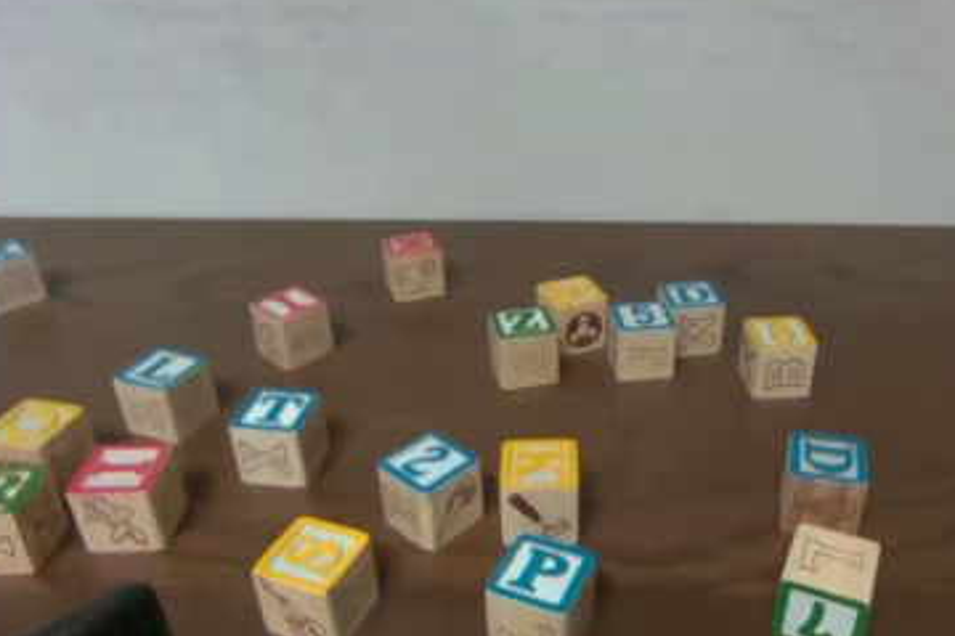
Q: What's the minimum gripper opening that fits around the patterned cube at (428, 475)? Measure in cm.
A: Approx. 4.3 centimetres.
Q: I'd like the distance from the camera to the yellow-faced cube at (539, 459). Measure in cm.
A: Approx. 34.2 centimetres.
